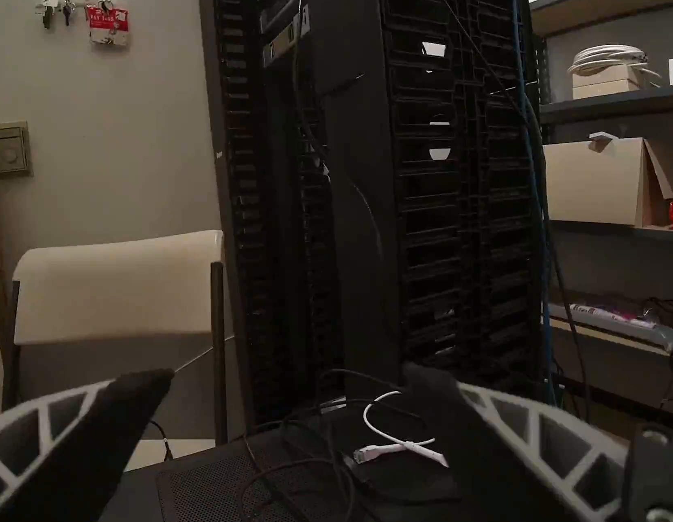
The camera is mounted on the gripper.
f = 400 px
Input: Tell me how much more distant the spot at (538,25) is than the spot at (105,126). I need it in cm.
Output: 40.9 cm.
Input: How much distance separates the camera from the spot at (398,391)? I need it in cm.
Output: 49.8 cm.
Input: distance camera the spot at (41,282)
I need it in cm.
Output: 74.5 cm.
Input: The spot at (538,25) to the spot at (542,34), how far? I need it in cm.
Output: 8.5 cm.
Input: For the log: distance between the spot at (379,177) and the spot at (41,282)? I need it in cm.
Output: 74.0 cm.
